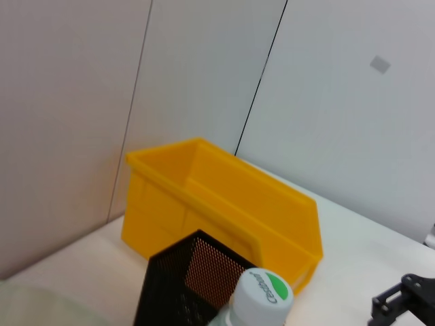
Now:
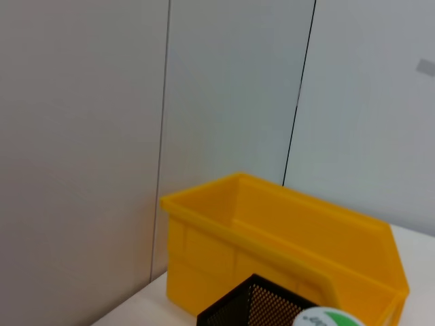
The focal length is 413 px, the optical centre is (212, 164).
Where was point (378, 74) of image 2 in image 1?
[337, 63]
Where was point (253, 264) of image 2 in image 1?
[199, 221]
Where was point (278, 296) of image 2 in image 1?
[215, 249]
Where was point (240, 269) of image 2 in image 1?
[188, 223]
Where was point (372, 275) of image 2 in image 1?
[295, 240]
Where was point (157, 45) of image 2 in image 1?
[141, 15]
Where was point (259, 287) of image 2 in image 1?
[202, 240]
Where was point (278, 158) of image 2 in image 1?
[236, 126]
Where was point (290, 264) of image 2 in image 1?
[230, 225]
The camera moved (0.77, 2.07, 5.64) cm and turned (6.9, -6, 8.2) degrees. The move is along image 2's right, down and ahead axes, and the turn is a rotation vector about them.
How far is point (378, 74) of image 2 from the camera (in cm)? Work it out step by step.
Same point in image 1: (337, 63)
Lens distortion: small
With the camera's turn undone = (337, 63) rotated by (-6.9, 6, -8.2) degrees = (369, 92)
Disparity in y = 92 - 74 = 18 px
Pixels from centre = 92 - 164 = -72 px
Depth = (focal length × move down - pixels from centre × move ahead) / disparity = (413 × 2.07 - (-72) × 5.64) / 18 = (854.91 - (-406.08)) / 18 = 1260.99 / 18 = 70.1 cm
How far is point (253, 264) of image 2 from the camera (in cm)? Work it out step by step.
Same point in image 1: (199, 221)
Lens distortion: small
With the camera's turn undone = (199, 221) rotated by (-6.9, 6, -8.2) degrees = (255, 271)
Disparity in y = 271 - 264 = 7 px, too small to triangulate
Estimated depth ≈ 35.9 cm
